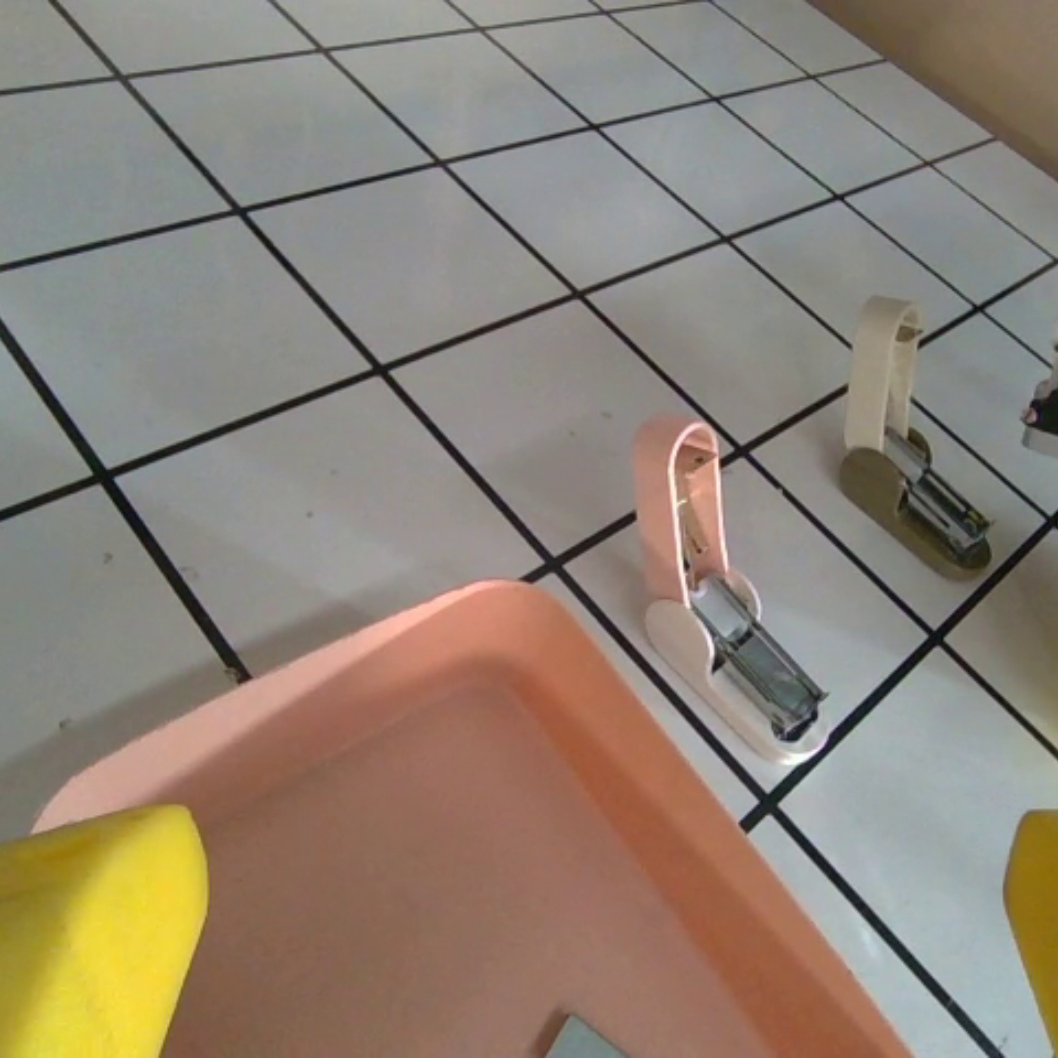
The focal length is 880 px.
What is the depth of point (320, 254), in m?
0.347
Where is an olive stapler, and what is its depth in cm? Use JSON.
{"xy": [918, 474], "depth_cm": 32.8}
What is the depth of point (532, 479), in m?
0.308
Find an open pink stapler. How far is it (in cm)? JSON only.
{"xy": [741, 640], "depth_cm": 26.7}
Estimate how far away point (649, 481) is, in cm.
25.0
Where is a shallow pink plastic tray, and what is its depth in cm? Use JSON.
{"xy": [466, 618], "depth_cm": 23.1}
